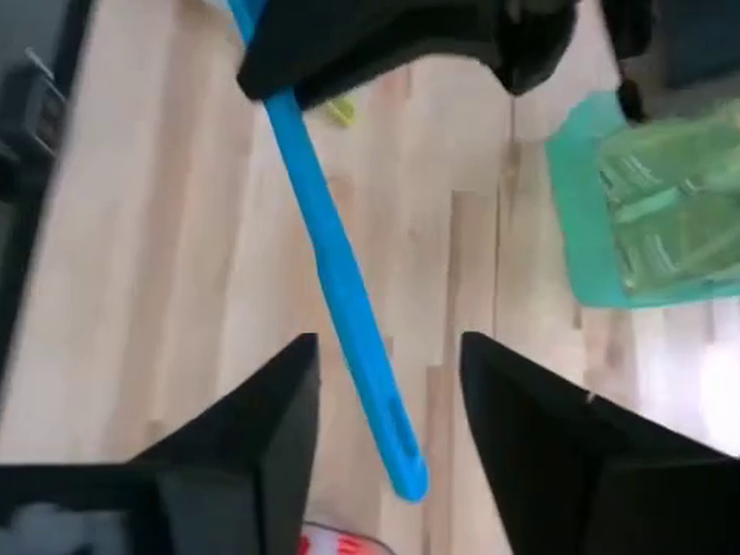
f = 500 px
### From where the camera sits, does the spot at (265, 532) lie nearer than the spot at (729, 301)? Yes or no?
yes

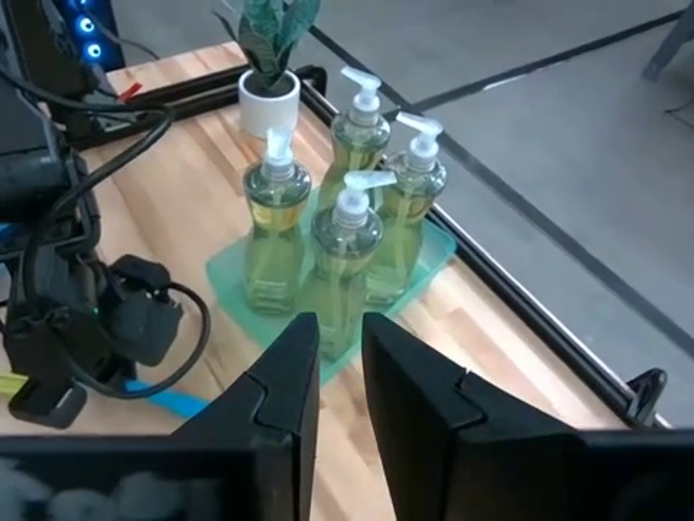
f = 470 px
### From where the camera sits, does the spot at (485, 73) lie nearer than the spot at (687, 243)? Yes or no?
no

